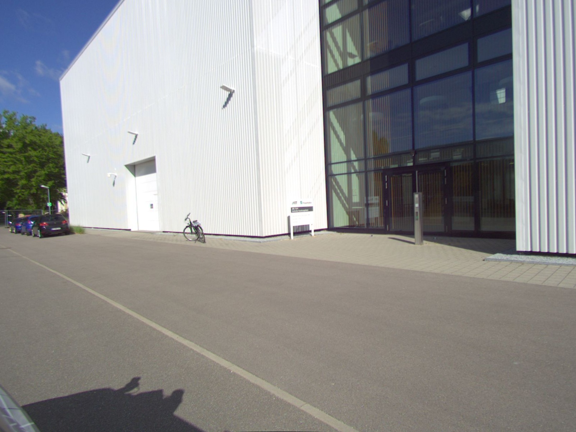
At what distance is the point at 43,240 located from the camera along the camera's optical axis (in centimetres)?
2174

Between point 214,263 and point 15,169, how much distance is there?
49.3m

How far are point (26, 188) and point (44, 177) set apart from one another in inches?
104

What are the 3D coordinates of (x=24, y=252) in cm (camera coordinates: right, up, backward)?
(-1125, -153, -1517)

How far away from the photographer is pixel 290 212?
13.7 metres

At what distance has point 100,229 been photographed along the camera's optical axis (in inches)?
1117

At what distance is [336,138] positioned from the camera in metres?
16.8

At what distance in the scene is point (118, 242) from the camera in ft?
55.8

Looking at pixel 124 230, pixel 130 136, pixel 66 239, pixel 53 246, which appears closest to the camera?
pixel 53 246

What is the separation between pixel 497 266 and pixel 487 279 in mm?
1164

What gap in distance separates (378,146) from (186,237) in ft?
28.2

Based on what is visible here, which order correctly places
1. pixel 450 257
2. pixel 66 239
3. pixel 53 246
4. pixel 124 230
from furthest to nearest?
pixel 124 230
pixel 66 239
pixel 53 246
pixel 450 257

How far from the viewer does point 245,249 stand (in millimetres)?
11519

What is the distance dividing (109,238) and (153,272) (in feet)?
41.6

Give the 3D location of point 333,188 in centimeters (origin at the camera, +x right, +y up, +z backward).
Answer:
(210, 125, -1653)

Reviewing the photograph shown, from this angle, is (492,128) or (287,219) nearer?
(492,128)

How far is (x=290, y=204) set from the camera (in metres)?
13.7

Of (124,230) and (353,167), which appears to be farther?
(124,230)

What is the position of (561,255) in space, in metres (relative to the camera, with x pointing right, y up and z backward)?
(5.42, -0.77, -7.20)

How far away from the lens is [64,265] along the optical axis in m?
10.6

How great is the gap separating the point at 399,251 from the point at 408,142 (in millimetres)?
5710

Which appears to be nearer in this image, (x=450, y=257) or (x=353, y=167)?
(x=450, y=257)

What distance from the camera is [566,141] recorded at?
274 inches
